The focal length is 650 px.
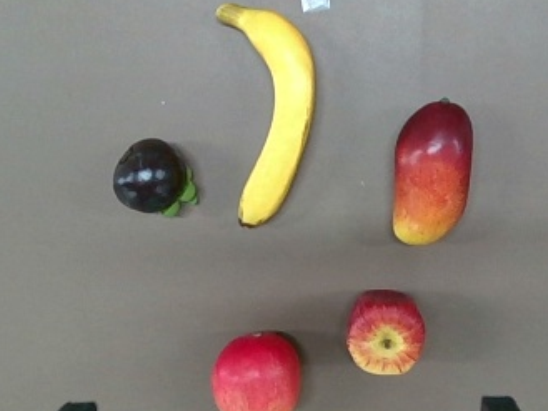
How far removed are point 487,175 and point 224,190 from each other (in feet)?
0.763

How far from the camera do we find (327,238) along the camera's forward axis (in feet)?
1.898

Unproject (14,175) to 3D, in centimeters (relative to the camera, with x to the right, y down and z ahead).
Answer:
(-23.4, -2.8, 60.8)

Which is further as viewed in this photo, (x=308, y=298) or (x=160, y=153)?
(x=308, y=298)

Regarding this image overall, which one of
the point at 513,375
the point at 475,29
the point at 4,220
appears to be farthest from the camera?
the point at 4,220

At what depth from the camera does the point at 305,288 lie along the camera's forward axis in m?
0.590

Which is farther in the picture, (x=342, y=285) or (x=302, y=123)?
(x=342, y=285)

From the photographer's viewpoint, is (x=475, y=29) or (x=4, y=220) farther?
(x=4, y=220)

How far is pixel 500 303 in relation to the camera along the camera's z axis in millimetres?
566

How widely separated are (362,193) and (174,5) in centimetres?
23.1

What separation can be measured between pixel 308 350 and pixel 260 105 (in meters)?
0.227

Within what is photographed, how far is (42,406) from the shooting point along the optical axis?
647 mm

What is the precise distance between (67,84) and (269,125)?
183 mm

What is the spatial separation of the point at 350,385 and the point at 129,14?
387 millimetres

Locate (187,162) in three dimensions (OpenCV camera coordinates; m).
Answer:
(-0.076, -0.039, 0.584)

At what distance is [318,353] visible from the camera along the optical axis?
59.8 centimetres

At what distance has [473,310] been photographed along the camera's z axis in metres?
0.570

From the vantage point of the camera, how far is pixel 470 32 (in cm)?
52.7

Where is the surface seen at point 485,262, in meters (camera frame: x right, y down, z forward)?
(0.188, 0.050, 0.561)

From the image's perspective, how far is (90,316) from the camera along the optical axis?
62.4 centimetres

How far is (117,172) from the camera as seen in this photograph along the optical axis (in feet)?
1.829

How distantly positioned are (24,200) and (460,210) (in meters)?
0.390

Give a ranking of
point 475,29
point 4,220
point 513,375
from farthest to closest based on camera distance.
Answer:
point 4,220, point 513,375, point 475,29
